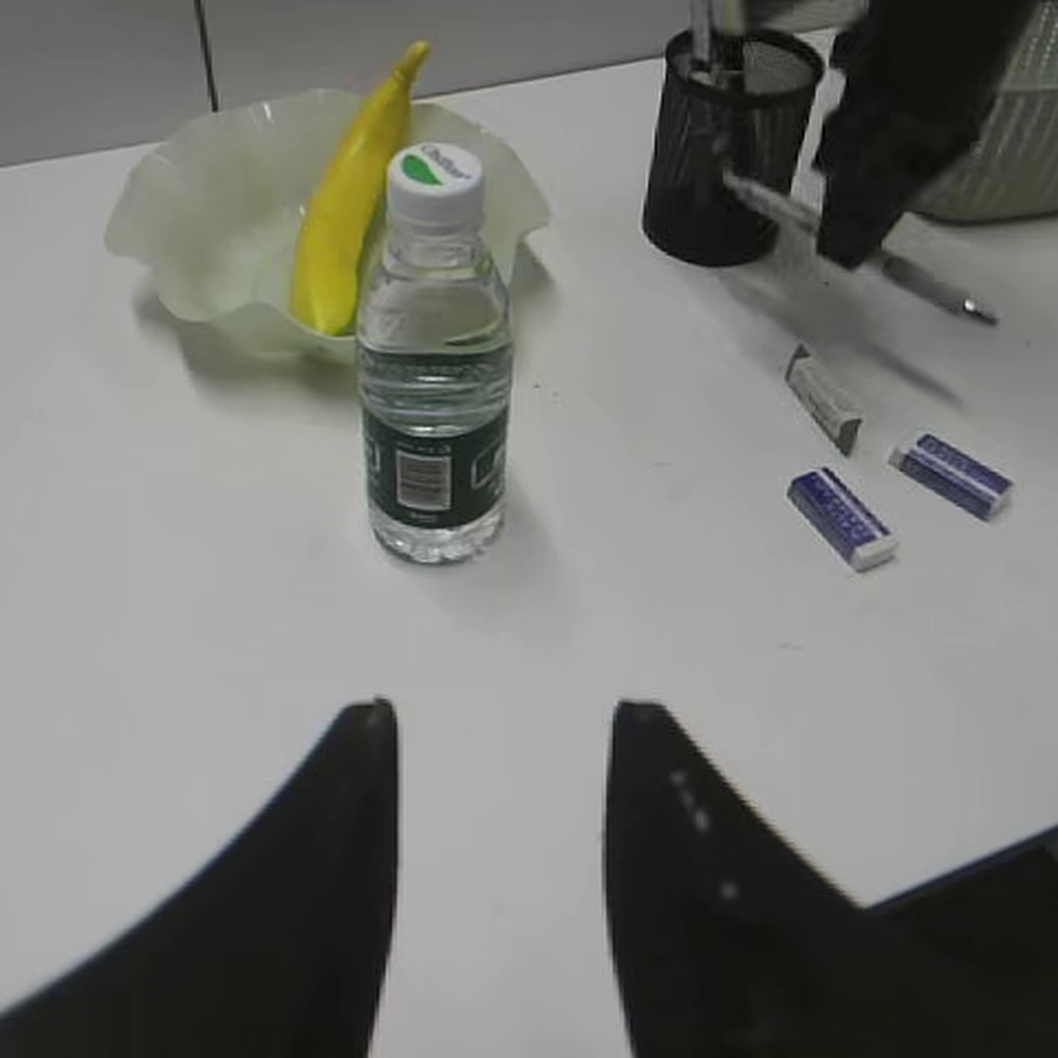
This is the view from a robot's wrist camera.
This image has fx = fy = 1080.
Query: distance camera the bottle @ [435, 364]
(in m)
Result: Roughly 0.379 m.
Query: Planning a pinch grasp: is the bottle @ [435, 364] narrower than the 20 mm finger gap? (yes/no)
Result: No.
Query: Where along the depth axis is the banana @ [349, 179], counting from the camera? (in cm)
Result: Roughly 56.7 cm.
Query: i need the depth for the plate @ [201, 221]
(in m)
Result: Roughly 0.581 m.
